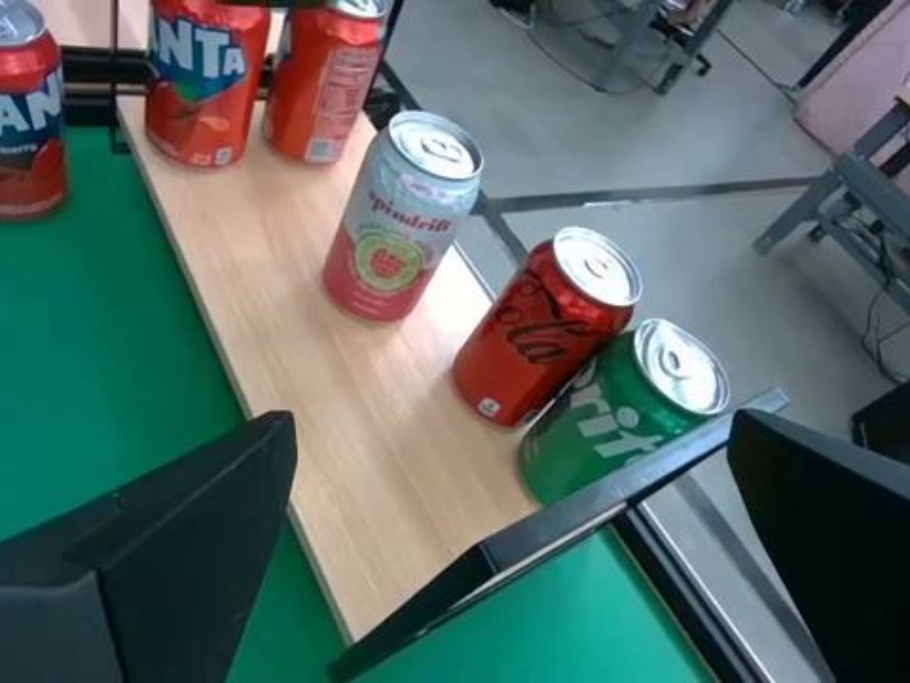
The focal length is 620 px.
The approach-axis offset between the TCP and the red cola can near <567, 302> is 20.1 cm.
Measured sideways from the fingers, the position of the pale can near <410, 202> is 4.0 cm to the left.
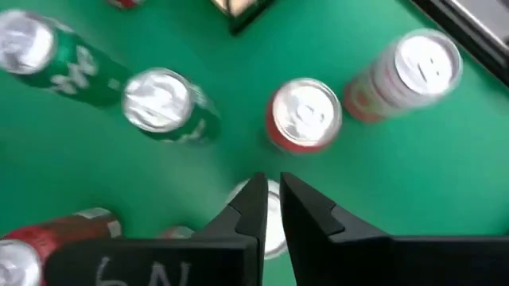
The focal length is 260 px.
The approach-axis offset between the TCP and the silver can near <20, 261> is 5.7 cm.
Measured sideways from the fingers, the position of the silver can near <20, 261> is 19.2 cm to the left.
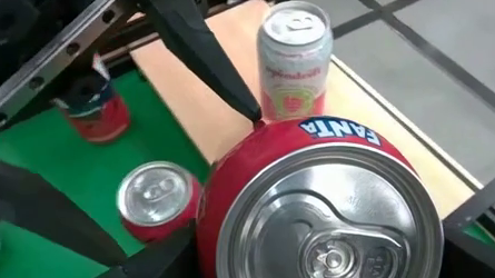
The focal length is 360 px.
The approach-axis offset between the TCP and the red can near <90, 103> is 28.4 cm.
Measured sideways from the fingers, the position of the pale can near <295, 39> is 0.3 cm to the left.
